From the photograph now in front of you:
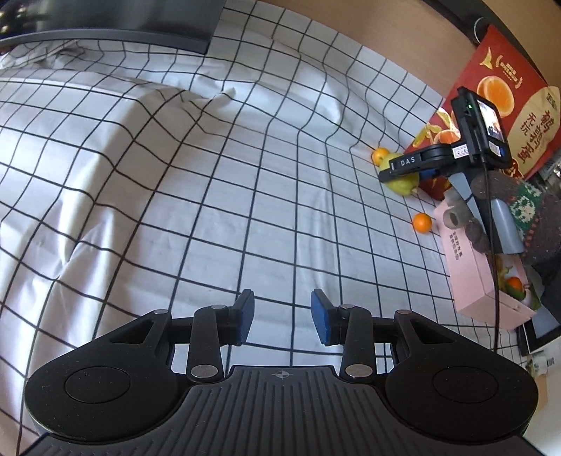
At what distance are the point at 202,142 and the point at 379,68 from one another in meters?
0.324

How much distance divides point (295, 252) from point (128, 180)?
0.172 meters

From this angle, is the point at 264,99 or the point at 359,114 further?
the point at 359,114

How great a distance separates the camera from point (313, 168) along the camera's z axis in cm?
33.7

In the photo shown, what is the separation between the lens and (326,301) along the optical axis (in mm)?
117

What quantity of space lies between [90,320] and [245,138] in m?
0.275

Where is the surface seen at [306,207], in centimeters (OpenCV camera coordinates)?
(2.7, -2.7, 28.6)

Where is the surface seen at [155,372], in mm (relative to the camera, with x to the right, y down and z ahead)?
(-33, 37, 56)

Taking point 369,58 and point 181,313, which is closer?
point 181,313

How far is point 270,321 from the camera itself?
19.5 centimetres

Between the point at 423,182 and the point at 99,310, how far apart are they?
1.667ft

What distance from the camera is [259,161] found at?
11.96 inches

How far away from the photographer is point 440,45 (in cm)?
30.9

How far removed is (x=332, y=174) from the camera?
0.347 metres

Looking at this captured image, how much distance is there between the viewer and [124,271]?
0.169 meters

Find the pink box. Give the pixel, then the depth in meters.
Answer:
[480,280], 0.262 meters

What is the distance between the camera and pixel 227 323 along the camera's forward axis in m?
0.095

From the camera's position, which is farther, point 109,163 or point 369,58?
point 369,58
